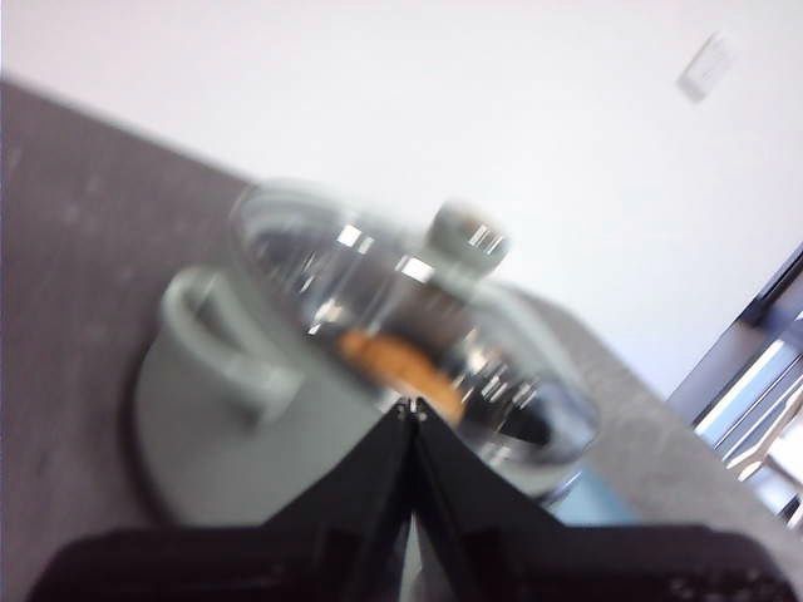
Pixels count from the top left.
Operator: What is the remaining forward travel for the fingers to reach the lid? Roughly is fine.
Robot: about 242 millimetres
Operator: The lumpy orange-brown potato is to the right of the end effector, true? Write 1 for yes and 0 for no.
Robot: 0
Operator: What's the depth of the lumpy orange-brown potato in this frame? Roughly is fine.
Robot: about 343 millimetres
